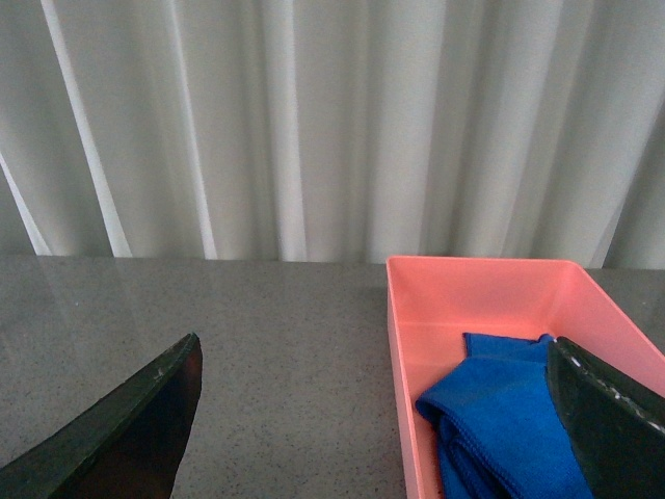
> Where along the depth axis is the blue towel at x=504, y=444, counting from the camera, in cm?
Approx. 33.1 cm.
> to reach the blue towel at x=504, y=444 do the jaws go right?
Yes.
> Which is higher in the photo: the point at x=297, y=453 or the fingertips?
The fingertips.
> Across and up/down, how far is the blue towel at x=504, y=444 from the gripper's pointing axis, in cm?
Right 13.0 cm / down 22.9 cm.
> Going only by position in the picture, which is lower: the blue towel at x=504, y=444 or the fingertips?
The blue towel at x=504, y=444.
